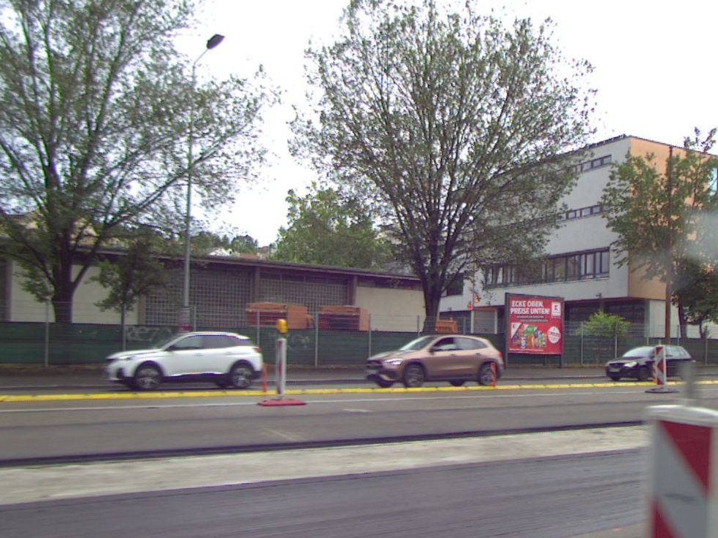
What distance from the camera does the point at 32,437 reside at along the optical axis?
8.69 metres

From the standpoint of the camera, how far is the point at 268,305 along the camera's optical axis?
34.3 meters

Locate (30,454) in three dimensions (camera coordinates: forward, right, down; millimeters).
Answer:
(7934, -3649, 1983)

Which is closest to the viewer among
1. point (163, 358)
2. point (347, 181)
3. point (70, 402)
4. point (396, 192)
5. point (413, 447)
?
point (413, 447)

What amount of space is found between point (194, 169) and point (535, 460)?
18375 mm

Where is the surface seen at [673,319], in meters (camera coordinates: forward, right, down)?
(40.22, 17.78, 2.73)

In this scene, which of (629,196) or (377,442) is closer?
(377,442)

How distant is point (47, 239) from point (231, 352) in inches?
373

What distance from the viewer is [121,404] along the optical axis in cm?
1278

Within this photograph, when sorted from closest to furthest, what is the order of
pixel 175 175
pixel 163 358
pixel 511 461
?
pixel 511 461, pixel 163 358, pixel 175 175

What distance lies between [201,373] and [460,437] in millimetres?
11749

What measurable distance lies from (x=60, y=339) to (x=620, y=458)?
2074cm

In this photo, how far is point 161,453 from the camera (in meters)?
8.43

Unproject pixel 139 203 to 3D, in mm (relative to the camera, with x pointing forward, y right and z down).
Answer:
(23657, -7062, -2006)

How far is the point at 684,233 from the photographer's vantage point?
162 ft

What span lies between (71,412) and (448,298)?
57709 millimetres

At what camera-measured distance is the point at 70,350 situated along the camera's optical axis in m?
24.7

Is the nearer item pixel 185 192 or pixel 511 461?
pixel 511 461

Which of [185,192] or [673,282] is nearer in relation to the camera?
[185,192]

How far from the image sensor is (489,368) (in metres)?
20.7

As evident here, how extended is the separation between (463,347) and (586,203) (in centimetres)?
3133

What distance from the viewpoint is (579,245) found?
4975 centimetres

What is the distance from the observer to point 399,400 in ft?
45.3
